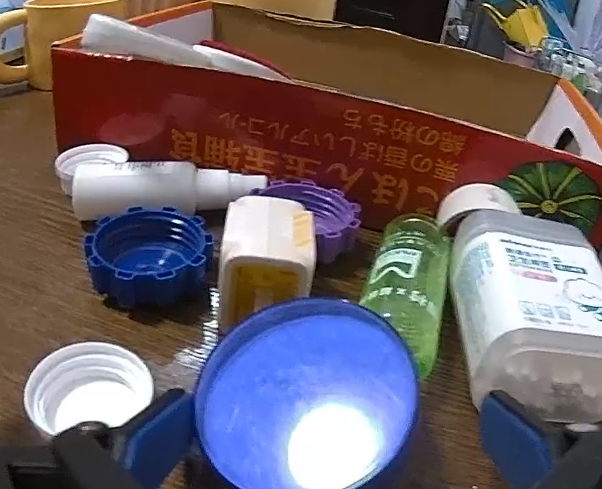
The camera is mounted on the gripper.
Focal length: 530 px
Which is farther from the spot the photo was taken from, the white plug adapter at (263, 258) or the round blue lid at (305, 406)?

The white plug adapter

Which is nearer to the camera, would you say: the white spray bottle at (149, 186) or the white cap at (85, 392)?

The white cap

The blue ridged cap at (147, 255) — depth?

About 22.9 centimetres

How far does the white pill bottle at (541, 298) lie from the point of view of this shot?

About 17.6 centimetres

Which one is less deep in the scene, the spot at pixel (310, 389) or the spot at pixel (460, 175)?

The spot at pixel (310, 389)

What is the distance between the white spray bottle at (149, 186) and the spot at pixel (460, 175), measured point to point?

About 14.7 centimetres

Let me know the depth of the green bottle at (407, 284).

About 19.3 centimetres

